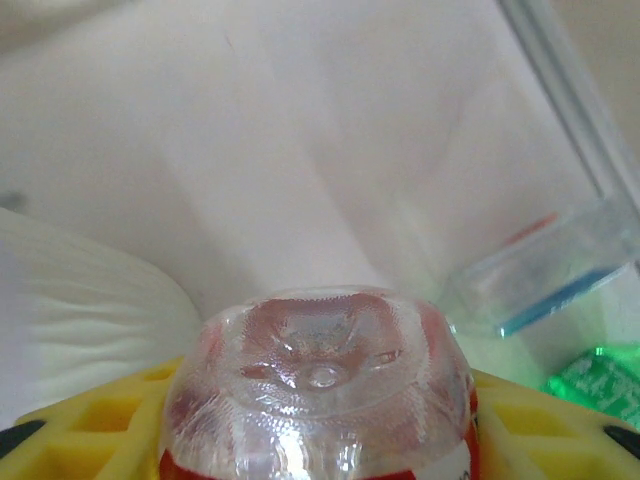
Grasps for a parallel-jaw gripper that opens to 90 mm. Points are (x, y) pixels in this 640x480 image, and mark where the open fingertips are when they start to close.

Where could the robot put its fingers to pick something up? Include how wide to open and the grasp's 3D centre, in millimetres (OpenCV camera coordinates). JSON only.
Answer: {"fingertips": [[538, 281], [562, 320]], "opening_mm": 33, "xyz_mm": [176, 46, 295]}

